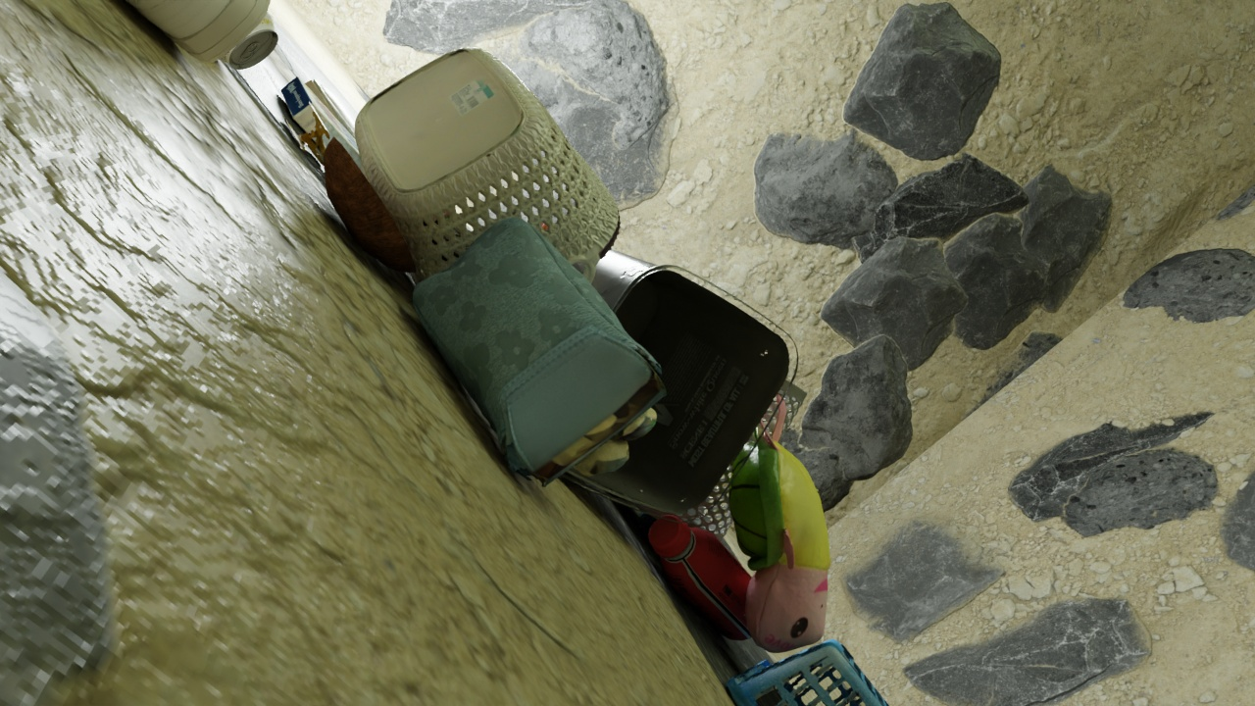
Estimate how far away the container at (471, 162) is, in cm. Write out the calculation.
Edge pixels: (363, 172), (597, 174)
Actual span ≈ 19.8 cm
Apparent span = sqrt((597 - 363)^2 + (174 - 172)^2) = 234 px
Focal length ≈ 900 px
Distance = focal length * actual span / apparent span = 900 * 19.8 / 234 = 76.2 cm
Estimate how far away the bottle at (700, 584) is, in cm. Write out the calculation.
Edge pixels: (648, 535), (750, 638)
Actual span ≈ 13.9 cm
Apparent span = sqrt((750 - 648)^2 + (638 - 535)^2) = 145 px
Distance = focal length * actual span / apparent span = 900 * 13.9 / 145 = 86.3 cm
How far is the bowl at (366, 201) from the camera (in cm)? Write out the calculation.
Edge pixels: (326, 146), (409, 273)
Actual span ≈ 11.2 cm
Apparent span = sqrt((409 - 326)^2 + (273 - 146)^2) = 152 px
Distance = focal length * actual span / apparent span = 900 * 11.2 / 152 = 66.3 cm
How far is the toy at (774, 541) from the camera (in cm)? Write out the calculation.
Edge pixels: (780, 399), (815, 642)
Actual span ≈ 23.1 cm
Apparent span = sqrt((815 - 780)^2 + (642 - 399)^2) = 246 px
Distance = focal length * actual span / apparent span = 900 * 23.1 / 246 = 84.5 cm
